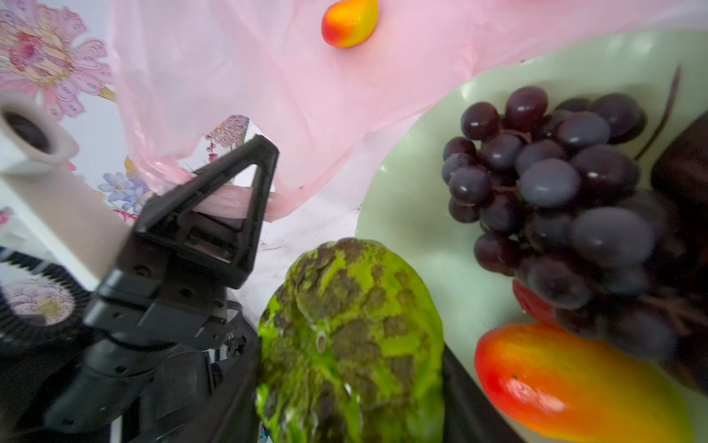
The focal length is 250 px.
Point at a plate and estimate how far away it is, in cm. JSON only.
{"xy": [630, 63], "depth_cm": 11.4}
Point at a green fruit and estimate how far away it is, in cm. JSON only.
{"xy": [350, 328], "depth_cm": 7.4}
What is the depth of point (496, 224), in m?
0.114
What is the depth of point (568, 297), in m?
0.084
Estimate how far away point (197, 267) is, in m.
0.145
